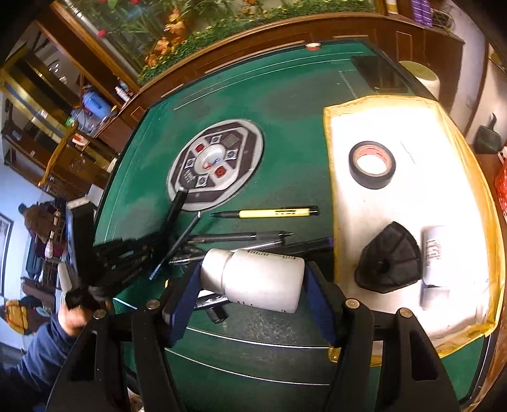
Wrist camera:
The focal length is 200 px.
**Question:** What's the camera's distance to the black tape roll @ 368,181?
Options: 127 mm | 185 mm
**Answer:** 185 mm

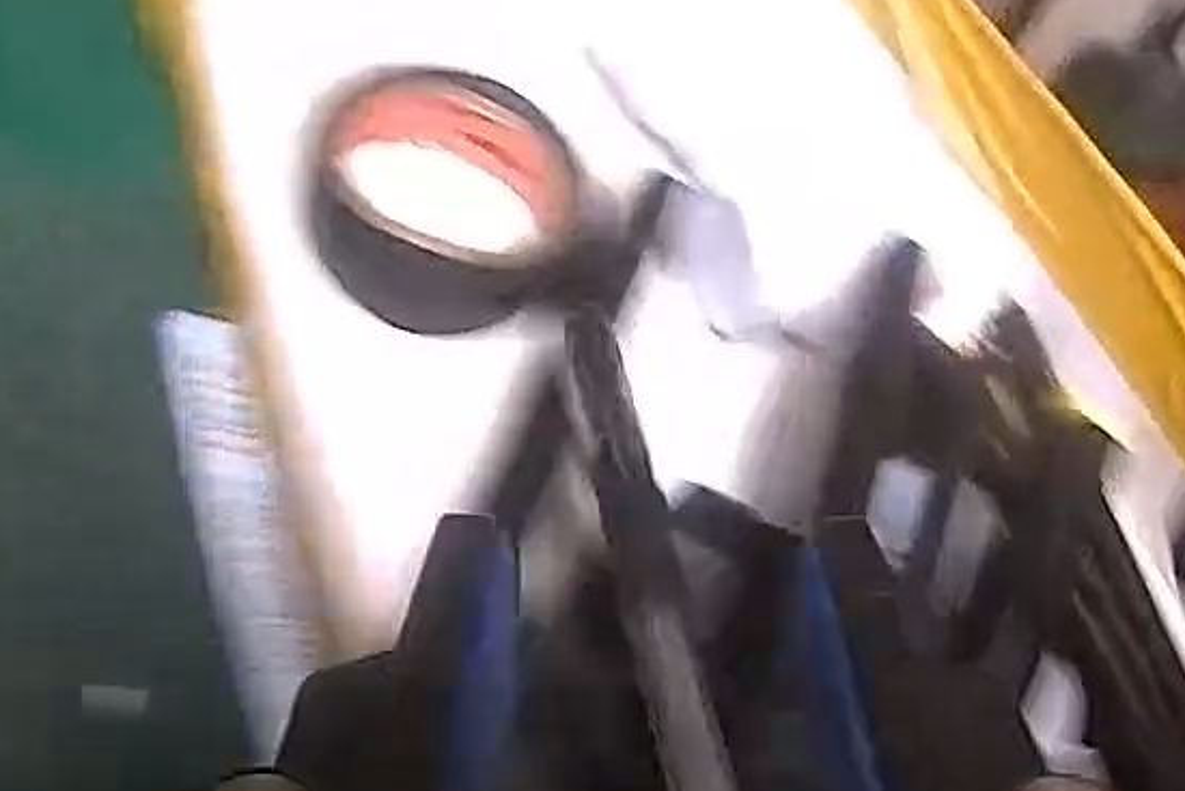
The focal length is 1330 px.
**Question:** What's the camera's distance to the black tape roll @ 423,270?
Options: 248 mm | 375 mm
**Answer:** 248 mm

